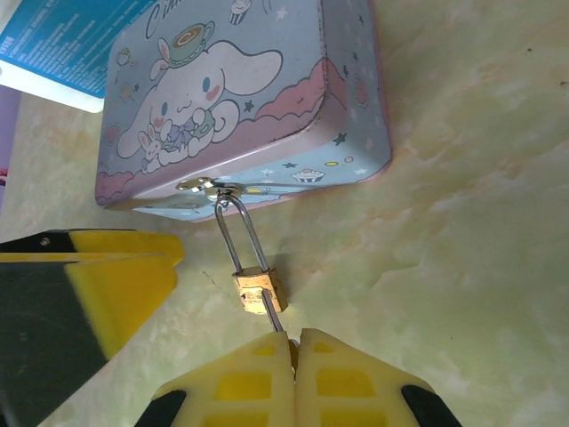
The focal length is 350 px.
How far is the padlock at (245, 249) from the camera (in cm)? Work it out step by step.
Physical size: about 6.4 cm
Endpoints: (223, 189), (262, 294)
Apparent size = sqrt((262 - 223)^2 + (294 - 189)^2) = 112 px
Depth = focal length * physical size / apparent size = 350 * 6.4 / 112 = 20.0 cm
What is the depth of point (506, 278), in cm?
14.6
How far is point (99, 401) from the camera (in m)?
0.312
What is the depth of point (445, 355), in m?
0.154
